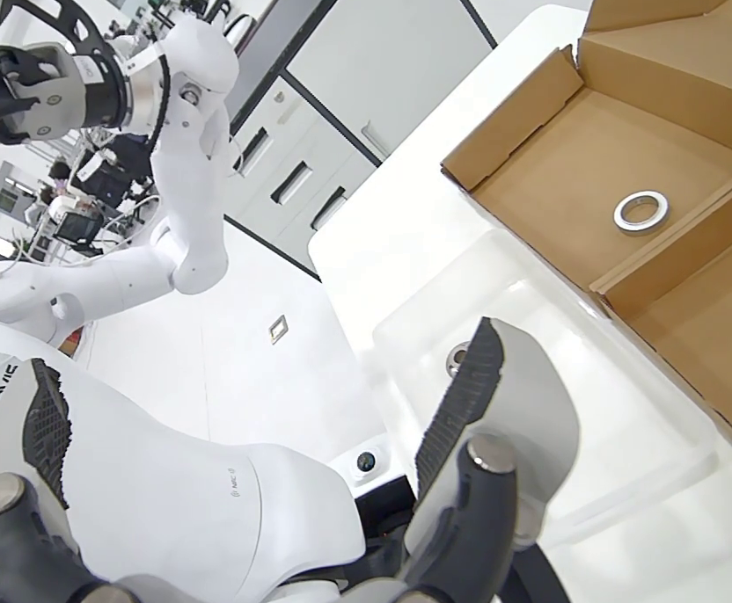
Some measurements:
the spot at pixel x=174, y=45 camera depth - 35.2cm
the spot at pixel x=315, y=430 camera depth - 170.7cm
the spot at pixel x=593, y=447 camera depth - 45.0cm
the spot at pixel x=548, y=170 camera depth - 63.8cm
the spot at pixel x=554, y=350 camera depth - 51.9cm
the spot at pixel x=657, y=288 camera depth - 46.9cm
